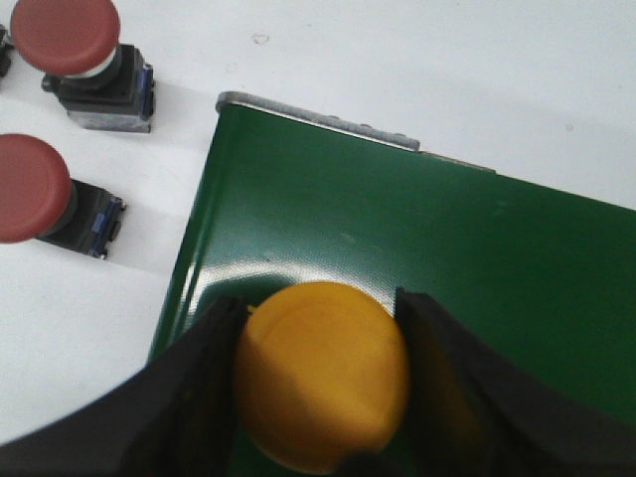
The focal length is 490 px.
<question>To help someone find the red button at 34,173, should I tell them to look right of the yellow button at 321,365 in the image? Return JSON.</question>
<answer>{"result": "no"}</answer>
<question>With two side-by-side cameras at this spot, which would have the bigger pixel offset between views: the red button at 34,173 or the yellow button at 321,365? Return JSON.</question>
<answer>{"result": "the yellow button"}</answer>
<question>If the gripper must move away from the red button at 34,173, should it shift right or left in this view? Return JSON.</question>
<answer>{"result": "right"}</answer>
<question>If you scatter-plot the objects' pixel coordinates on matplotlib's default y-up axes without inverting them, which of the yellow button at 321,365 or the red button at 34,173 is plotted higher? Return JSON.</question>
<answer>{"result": "the yellow button"}</answer>
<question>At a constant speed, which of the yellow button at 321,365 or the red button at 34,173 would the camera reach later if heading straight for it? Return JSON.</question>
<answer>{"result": "the red button"}</answer>
